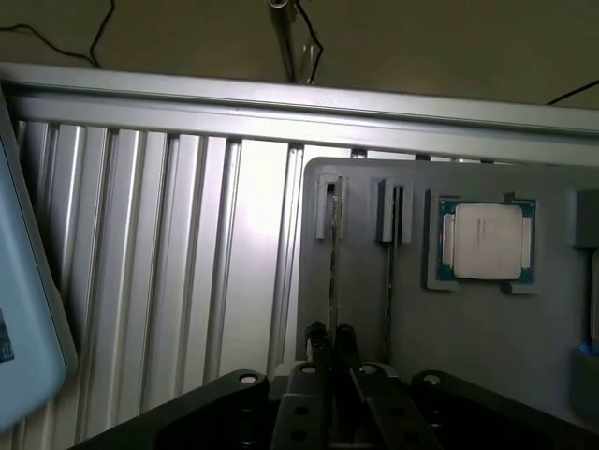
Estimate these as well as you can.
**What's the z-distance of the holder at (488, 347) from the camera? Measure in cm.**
21.5 centimetres

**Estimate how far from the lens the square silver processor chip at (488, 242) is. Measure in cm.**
20.4 centimetres

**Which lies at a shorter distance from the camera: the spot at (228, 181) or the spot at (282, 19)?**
The spot at (228, 181)

